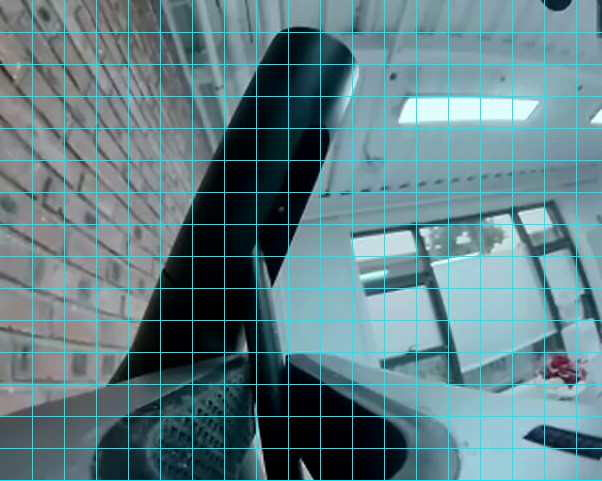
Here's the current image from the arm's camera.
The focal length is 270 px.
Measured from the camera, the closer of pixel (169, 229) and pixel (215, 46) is pixel (169, 229).
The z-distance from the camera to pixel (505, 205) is 347 cm.
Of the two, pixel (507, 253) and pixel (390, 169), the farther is pixel (507, 253).
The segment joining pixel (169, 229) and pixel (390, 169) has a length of 255 cm.
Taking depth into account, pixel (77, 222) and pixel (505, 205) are 450 cm apart.
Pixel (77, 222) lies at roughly 36 cm from the camera.
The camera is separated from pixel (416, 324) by 293 cm.
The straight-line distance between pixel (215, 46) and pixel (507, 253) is 402 cm.
